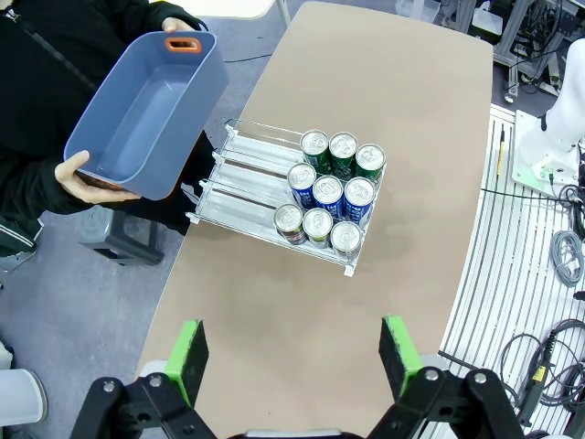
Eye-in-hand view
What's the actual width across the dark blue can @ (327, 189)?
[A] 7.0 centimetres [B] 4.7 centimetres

[B] 4.7 centimetres

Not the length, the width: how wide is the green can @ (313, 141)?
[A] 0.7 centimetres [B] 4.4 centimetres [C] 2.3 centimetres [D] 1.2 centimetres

[B] 4.4 centimetres

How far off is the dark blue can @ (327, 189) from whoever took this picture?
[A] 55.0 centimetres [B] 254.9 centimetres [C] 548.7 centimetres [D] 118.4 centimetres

[A] 55.0 centimetres

